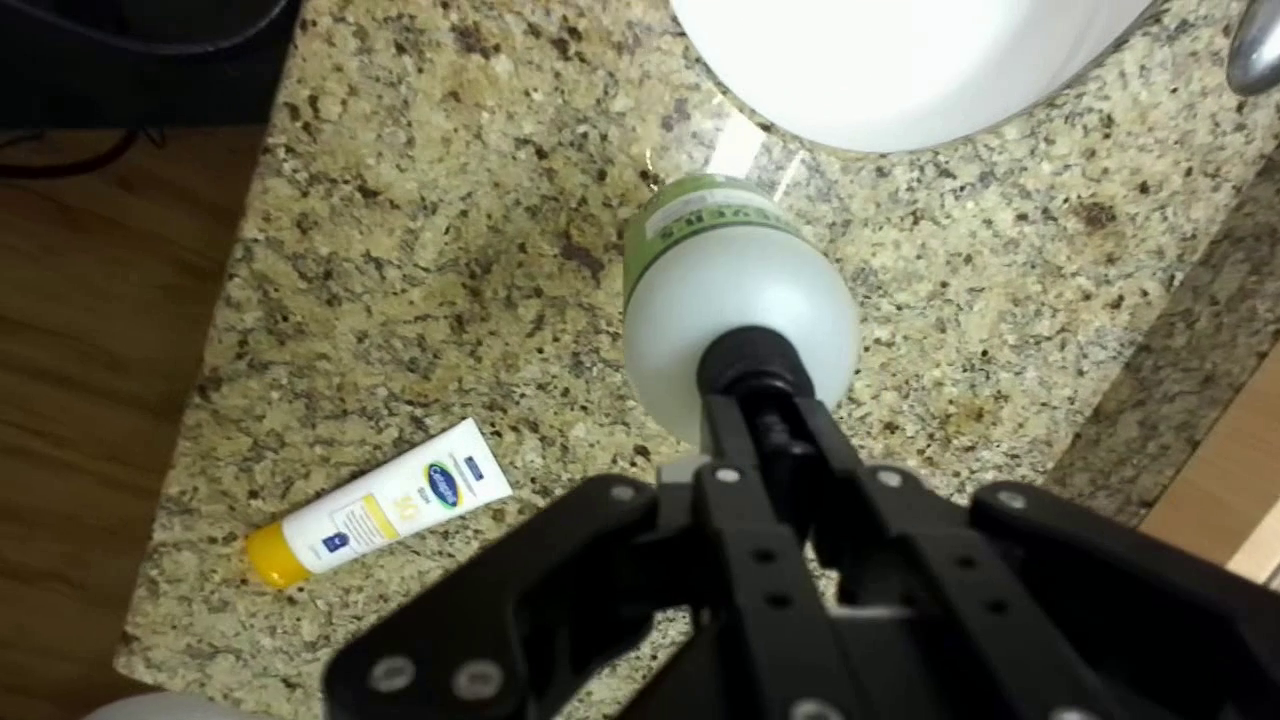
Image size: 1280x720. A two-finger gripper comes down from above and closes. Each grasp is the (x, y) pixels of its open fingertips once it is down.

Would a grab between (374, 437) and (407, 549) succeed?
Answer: Yes

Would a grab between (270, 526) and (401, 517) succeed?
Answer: No

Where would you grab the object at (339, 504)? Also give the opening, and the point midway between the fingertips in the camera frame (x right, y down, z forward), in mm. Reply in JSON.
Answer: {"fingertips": [[343, 464], [394, 546]], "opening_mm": 67, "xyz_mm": [-179, 94, 485]}

